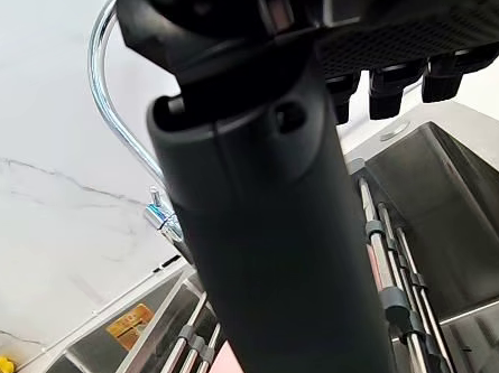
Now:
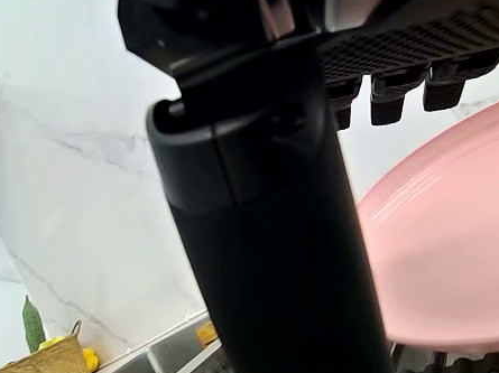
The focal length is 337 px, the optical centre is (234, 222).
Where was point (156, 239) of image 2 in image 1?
[40, 253]
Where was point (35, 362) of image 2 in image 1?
out of view
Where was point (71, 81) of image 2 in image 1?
out of view
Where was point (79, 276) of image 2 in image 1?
out of view
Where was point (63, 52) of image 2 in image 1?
out of view
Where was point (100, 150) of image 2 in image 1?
out of view
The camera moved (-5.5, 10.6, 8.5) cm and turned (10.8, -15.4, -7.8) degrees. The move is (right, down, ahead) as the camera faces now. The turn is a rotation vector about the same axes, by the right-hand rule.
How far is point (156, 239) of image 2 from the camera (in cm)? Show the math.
In image 1: (40, 253)
Lens distortion: small
With the camera's turn undone = (40, 253) rotated by (-10.8, 15.4, 7.8) degrees = (137, 293)
Disparity in y = 293 − 239 = 54 px
Pixels from centre = 293 − 222 = 71 px
Depth = (focal length × move down − pixels from centre × move ahead) / disparity = (337 × 10.6 − 71 × 8.5) / 54 = (3572.2 − 603.5) / 54 = 2968.7 / 54 = 55.0 cm
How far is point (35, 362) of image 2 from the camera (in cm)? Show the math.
In image 1: out of view, so can't triangulate
Depth by eye ≈ 48.8 cm
